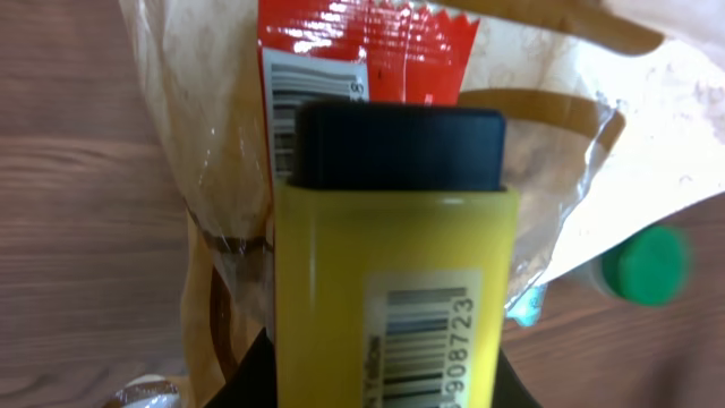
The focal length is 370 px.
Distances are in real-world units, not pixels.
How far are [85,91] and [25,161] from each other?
0.061 m

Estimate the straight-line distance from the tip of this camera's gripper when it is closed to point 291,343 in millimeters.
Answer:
42

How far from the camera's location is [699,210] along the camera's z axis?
432 mm

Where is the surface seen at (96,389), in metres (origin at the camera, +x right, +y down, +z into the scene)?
(-0.196, 0.135, 0.267)

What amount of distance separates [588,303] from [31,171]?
50.7cm

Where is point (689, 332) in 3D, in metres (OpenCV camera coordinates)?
(0.398, 0.156, 0.445)

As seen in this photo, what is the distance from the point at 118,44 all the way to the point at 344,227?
0.285 meters

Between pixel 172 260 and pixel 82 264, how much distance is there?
0.192 ft

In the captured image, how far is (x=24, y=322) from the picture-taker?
25.1 centimetres

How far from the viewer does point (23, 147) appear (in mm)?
242

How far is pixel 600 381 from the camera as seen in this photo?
41.0cm

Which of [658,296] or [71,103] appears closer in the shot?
[71,103]

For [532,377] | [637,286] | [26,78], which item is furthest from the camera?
[532,377]

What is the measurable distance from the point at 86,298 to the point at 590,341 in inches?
18.75

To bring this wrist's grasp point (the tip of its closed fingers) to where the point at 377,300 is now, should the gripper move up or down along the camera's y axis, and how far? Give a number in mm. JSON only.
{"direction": "up", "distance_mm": 20}

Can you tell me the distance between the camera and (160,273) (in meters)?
0.272

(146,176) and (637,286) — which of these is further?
(637,286)

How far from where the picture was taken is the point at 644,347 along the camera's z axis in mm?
425

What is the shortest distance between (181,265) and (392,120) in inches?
10.68

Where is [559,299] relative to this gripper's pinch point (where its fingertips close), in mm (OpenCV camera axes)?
(206, 65, 288)

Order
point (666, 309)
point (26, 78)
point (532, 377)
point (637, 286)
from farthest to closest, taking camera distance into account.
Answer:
1. point (666, 309)
2. point (532, 377)
3. point (637, 286)
4. point (26, 78)

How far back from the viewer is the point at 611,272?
12.10 inches

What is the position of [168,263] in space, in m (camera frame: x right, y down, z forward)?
(-0.146, 0.043, 0.274)

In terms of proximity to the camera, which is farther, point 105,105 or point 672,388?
point 672,388

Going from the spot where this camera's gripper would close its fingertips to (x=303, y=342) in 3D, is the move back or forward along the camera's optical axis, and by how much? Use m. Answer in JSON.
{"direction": "back", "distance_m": 0.039}

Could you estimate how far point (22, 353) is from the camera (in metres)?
0.252

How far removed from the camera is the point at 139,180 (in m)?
0.263
